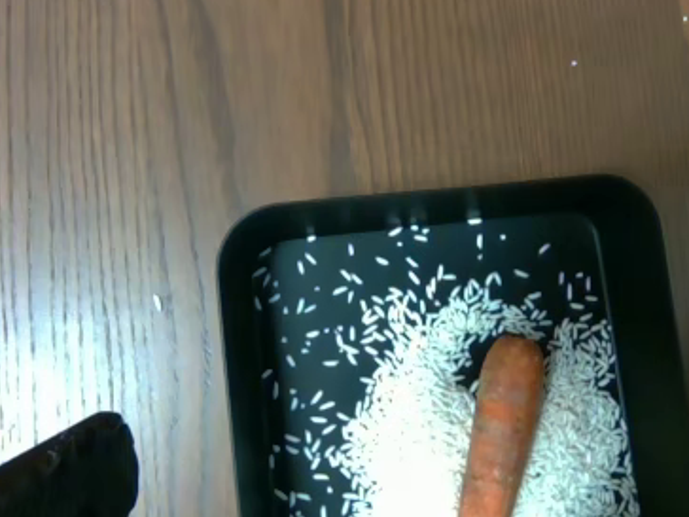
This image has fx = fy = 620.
1. depth of pixel (459, 250)
I need it in cm. Roughly is fine. Number only.
29
2. depth of pixel (595, 432)
I need it in cm. Roughly is fine. Number only.
28
3. depth of pixel (547, 404)
I need it in cm. Roughly is fine. Number only.
28
4. depth of pixel (328, 290)
I need it in cm. Roughly is fine. Number only.
28
5. depth of pixel (585, 209)
I need it in cm. Roughly is fine. Number only.
29
6. depth of pixel (337, 470)
I need it in cm. Roughly is fine. Number only.
28
7. From where this photo was taken, how far away is pixel (265, 374) (cm)? Roughly is fine. Number only.
28
